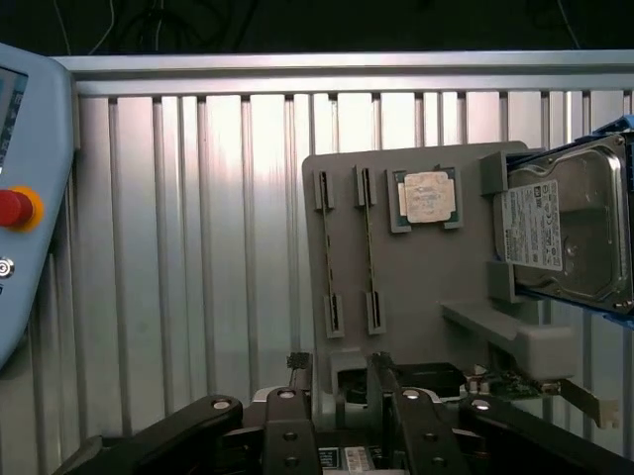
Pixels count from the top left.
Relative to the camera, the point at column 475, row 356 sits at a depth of 36 cm.
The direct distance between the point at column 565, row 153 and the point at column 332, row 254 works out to 19 cm.
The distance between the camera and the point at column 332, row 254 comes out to 35 cm.
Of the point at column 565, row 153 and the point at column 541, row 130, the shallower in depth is the point at column 565, row 153.
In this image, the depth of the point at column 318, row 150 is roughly 36 cm.
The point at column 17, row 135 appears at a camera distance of 31 cm.
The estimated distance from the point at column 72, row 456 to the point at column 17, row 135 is 27 cm.
